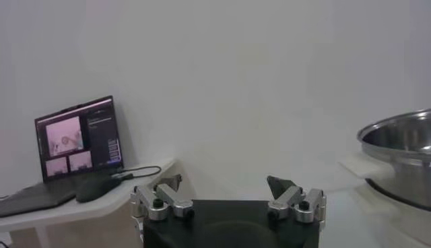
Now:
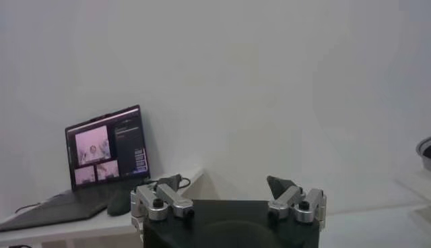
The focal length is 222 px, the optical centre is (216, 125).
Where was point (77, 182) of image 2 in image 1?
[49, 174]
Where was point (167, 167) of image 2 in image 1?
[140, 157]
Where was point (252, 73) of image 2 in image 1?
[223, 66]
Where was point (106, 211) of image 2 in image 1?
[74, 199]
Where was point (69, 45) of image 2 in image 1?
[36, 33]
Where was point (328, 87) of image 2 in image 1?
[293, 79]
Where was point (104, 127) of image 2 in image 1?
[76, 117]
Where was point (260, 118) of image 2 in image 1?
[230, 109]
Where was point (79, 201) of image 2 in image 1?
[49, 191]
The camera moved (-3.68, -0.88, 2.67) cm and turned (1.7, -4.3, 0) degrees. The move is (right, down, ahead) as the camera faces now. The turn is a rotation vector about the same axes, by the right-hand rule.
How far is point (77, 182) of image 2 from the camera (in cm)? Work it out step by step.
Match in image 1: (49, 174)
Lens distortion: small
Without the rotation = (49, 174) rotated by (-1.7, 4.3, 0) degrees = (73, 178)
Shift in x = 73 − 77 = -4 px, too small to triangulate
Estimated depth ≈ 86.8 cm
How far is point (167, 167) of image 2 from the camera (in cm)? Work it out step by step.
Match in image 1: (140, 157)
Lens distortion: small
Without the rotation = (140, 157) rotated by (-1.7, 4.3, 0) degrees = (158, 163)
Shift in x = 158 − 167 = -9 px, too small to triangulate
Estimated depth ≈ 79.2 cm
